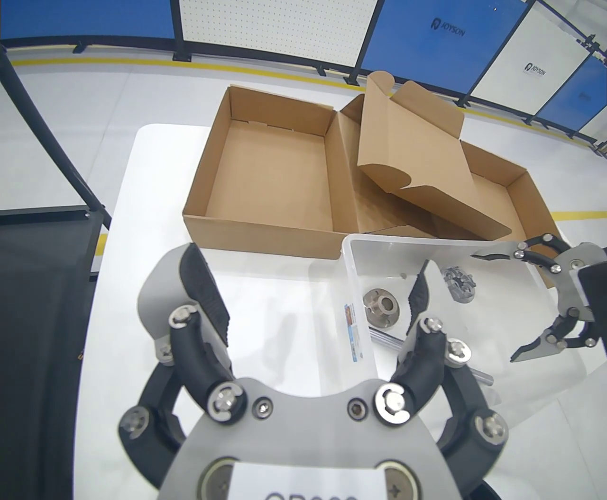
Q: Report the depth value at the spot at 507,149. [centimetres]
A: That's 202.7 centimetres.
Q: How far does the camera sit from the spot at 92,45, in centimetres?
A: 149.5 centimetres.
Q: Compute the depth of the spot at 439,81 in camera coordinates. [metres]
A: Depth: 2.002 metres.
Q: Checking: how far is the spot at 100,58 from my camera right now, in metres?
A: The depth is 1.472 metres.
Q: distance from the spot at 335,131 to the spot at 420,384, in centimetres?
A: Looks like 46.1 centimetres.
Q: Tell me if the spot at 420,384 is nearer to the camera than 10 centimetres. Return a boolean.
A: True
